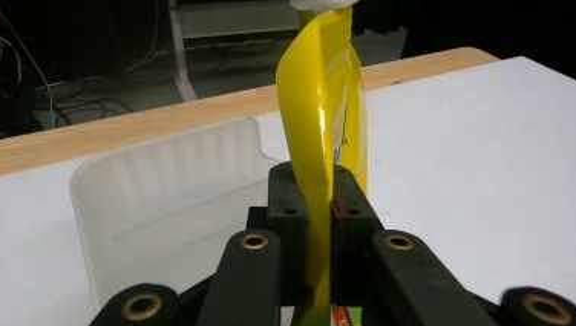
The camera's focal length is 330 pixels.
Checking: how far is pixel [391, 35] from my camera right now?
90.1 in
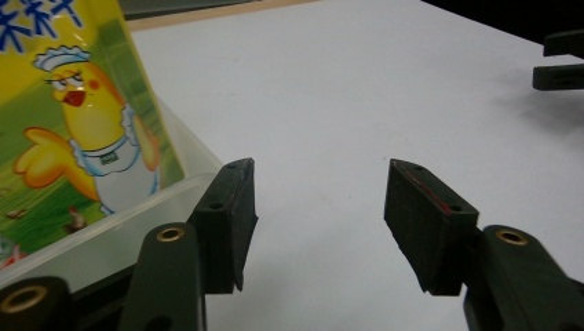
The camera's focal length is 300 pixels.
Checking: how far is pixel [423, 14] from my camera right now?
19.8 in
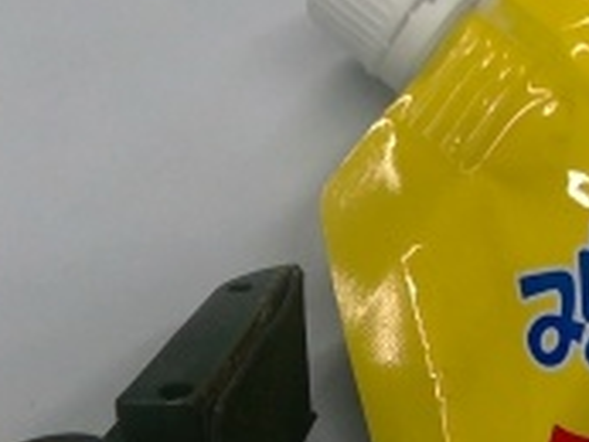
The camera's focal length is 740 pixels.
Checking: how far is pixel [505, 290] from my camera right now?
4.0 in
